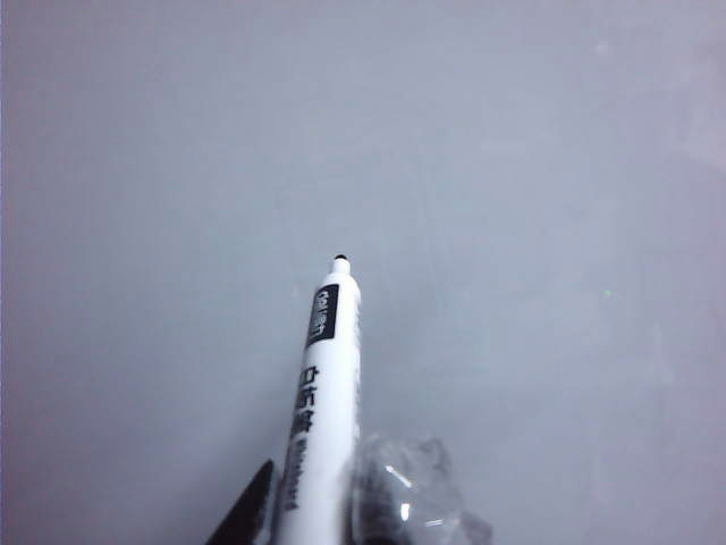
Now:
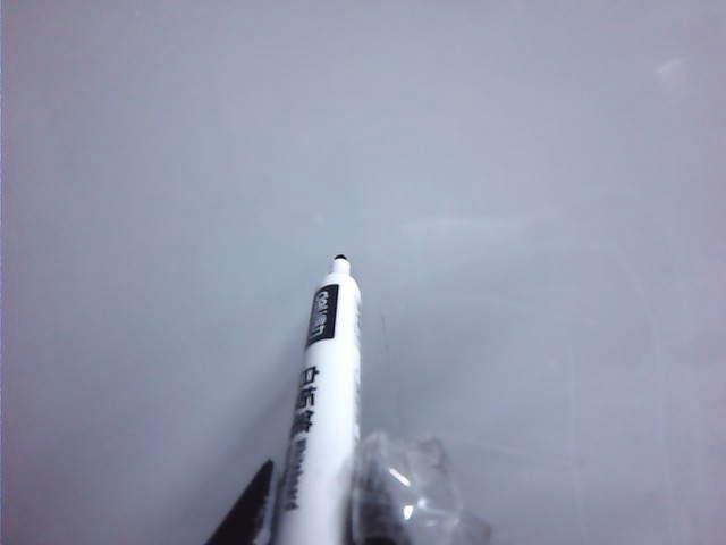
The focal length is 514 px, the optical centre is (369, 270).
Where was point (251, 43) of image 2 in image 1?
[191, 32]
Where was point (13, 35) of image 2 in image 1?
[30, 26]
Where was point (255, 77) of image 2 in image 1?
[195, 53]
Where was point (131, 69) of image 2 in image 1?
[114, 49]
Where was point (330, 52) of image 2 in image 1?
[239, 38]
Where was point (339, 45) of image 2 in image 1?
[244, 34]
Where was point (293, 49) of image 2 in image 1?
[217, 36]
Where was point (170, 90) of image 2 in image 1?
[141, 62]
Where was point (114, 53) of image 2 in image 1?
[102, 38]
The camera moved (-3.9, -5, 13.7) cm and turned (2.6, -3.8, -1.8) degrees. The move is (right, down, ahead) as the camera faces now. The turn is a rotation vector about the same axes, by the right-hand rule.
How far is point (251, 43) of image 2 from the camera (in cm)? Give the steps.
In image 1: (191, 32)
Lens distortion: small
With the camera's turn undone = (191, 32) rotated by (-2.6, 3.8, 1.8) degrees = (238, 59)
Shift in y = 59 - 43 = 16 px
Pixels from centre = 59 - 270 = -211 px
Depth = (focal length * move down - pixels from centre * move ahead) / shift = (514 * (-5) - (-211) * 13.7) / 16 = (-2570 - (-2890.7)) / 16 = 320.7 / 16 = 20.0 cm
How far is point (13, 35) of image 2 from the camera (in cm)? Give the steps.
In image 1: (30, 26)
Lens distortion: small
With the camera's turn undone = (30, 26) rotated by (-2.6, 3.8, 1.8) degrees = (90, 53)
Shift in x = 90 - 13 = 77 px
Pixels from centre = 90 - 369 = -279 px
Depth = (focal length * move right - pixels from centre * move ahead) / shift = (514 * (-3.9) - (-279) * 13.7) / 77 = (-2004.6 - (-3822.3)) / 77 = 1817.7 / 77 = 23.6 cm
